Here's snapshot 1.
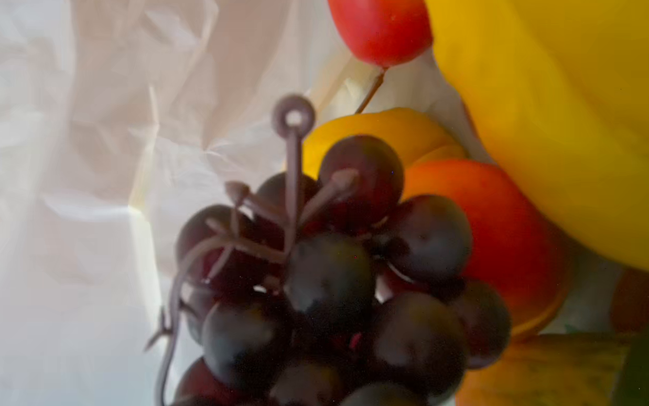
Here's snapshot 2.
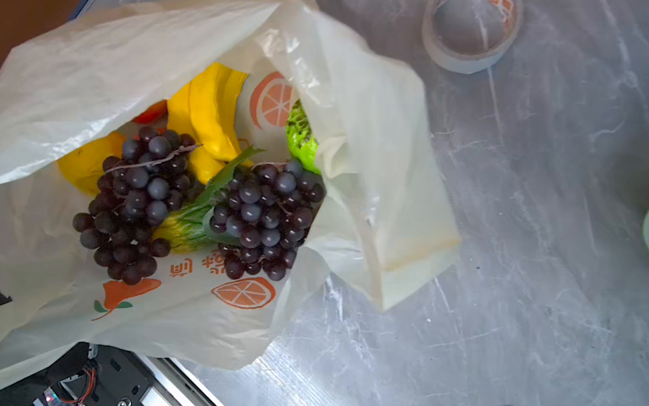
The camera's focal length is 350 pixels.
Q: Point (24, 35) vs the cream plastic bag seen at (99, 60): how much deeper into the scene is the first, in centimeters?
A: 27.7 centimetres farther.
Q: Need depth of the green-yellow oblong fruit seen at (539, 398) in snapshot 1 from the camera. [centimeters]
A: 9.3 centimetres, roughly.
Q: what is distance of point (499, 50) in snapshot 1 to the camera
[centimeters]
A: It's roughly 6.4 centimetres from the lens.
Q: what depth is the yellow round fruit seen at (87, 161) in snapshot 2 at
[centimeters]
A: Estimated at 35.1 centimetres.
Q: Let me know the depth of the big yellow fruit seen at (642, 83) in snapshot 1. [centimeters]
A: 5.0 centimetres, roughly.
